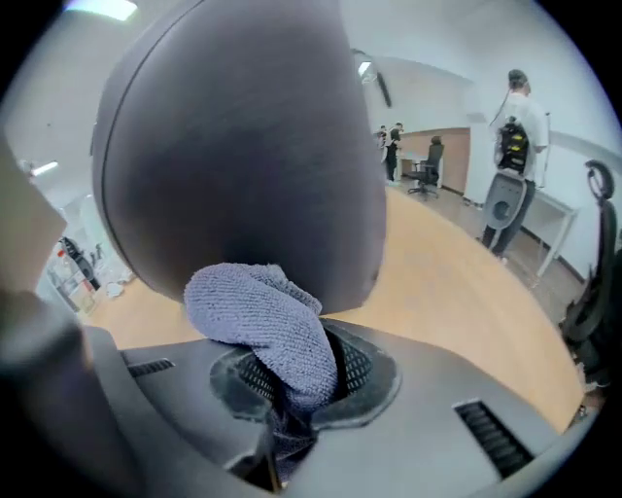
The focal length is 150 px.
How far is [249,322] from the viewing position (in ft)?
0.195

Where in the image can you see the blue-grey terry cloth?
(268, 326)

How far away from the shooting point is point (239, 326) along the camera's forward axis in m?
0.059

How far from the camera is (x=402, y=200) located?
0.379m
